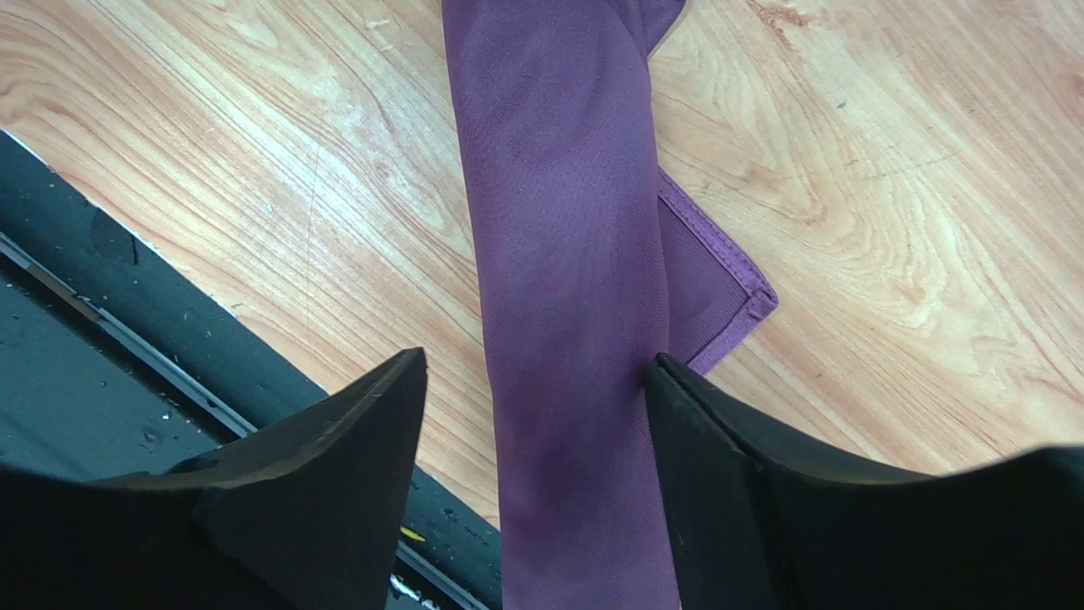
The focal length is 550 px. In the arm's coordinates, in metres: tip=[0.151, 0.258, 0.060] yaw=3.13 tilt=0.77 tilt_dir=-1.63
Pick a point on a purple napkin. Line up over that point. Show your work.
Purple napkin: at (619, 282)
Spot straight below the gripper: (531, 355)
Offset right in the image ≈ 0.027 m
Offset up in the image ≈ 0.021 m
Image right, in the arm's axes = (cos(yaw), sin(yaw)) = (cos(3.13), sin(3.13)) = (-1.000, 0.012)
Image up, in the arm's axes = (-sin(yaw), cos(yaw)) = (-0.012, -1.000)
Move = offset right × image right + offset up × image up = 0.027 × (-1.000, 0.012) + 0.021 × (-0.012, -1.000) = (-0.027, -0.021) m
Target = tip + move = (0.151, 0.258) + (-0.027, -0.021) = (0.124, 0.237) m
Length of the move = √((-0.027)² + (-0.021)²) = 0.034 m
Lined up already (within 0.02 m)? 0.034 ≥ 0.02, so no
